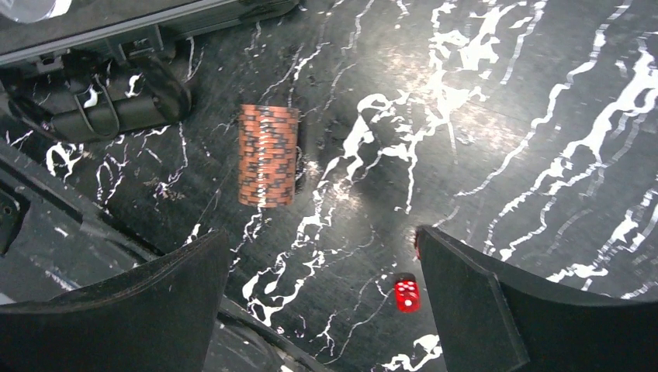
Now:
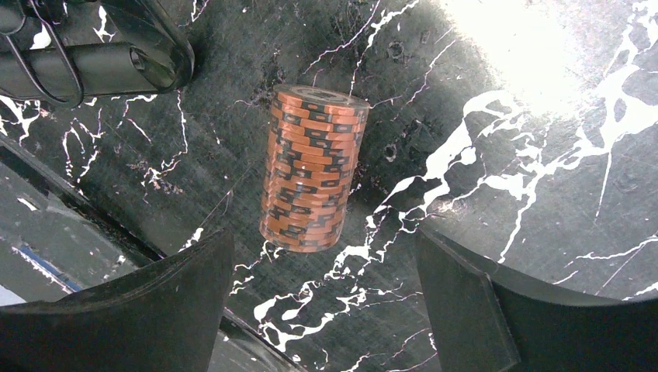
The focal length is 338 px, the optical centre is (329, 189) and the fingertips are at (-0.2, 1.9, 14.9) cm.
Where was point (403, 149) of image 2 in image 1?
[327, 139]
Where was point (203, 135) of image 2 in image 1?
[198, 151]
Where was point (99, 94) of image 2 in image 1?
[129, 131]
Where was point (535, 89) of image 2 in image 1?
[394, 90]
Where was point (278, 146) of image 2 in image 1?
[245, 137]
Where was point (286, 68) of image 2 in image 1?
[249, 99]
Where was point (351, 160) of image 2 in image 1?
[290, 142]
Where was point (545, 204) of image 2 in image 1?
[423, 161]
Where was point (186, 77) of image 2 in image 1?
[186, 112]
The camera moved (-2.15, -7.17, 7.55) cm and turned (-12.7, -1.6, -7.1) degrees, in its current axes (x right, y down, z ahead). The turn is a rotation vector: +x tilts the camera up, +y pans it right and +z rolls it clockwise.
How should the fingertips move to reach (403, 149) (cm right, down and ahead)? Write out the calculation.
Same point in image 1: (327, 139)
Lens distortion: small
With the camera's turn undone = (327, 139) rotated by (12.7, 1.6, 7.1) degrees = (348, 59)
Parallax in y = 59 - 149 = -90 px
Pixels from centre = 59 - 189 = -130 px
Depth = (focal length * move down - pixels from centre * move ahead) / parallax = (338 * (-7.17) - (-130) * 7.55) / (-90) = (-2423.46 - (-981.5)) / (-90) = -1441.96 / (-90) = 16.0 cm
Right of the camera = (x - centre x) * depth / focal length = (403 - 329) * 16.0 / 338 = 3.5 cm
Down from the camera = (y - centre y) * depth / focal length = (149 - 189) * 16.0 / 338 = -1.9 cm
From the fingertips = (right, down, depth) - fingertips = (3.5, -1.9, 16.0) - (-0.2, 1.9, 14.9) = (3.7, -3.8, 1.1) cm
Would closing now pinch that exact spot? no
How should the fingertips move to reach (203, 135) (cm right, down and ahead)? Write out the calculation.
Same point in image 1: (198, 151)
Lens distortion: small
With the camera's turn undone = (198, 151) rotated by (12.7, 1.6, 7.1) degrees = (212, 56)
Parallax in y = 56 - 135 = -79 px
Pixels from centre = 56 - 189 = -133 px
Depth = (focal length * move down - pixels from centre * move ahead) / parallax = (338 * (-7.17) - (-133) * 7.55) / (-79) = (-2423.46 - (-1004.15)) / (-79) = -1419.31 / (-79) = 18.0 cm
Right of the camera = (x - centre x) * depth / focal length = (203 - 329) * 18.0 / 338 = -6.7 cm
Down from the camera = (y - centre y) * depth / focal length = (135 - 189) * 18.0 / 338 = -2.9 cm
From the fingertips = (right, down, depth) - fingertips = (-6.7, -2.9, 18.0) - (-0.2, 1.9, 14.9) = (-6.5, -4.8, 3.1) cm
Would closing now pinch that exact spot? no
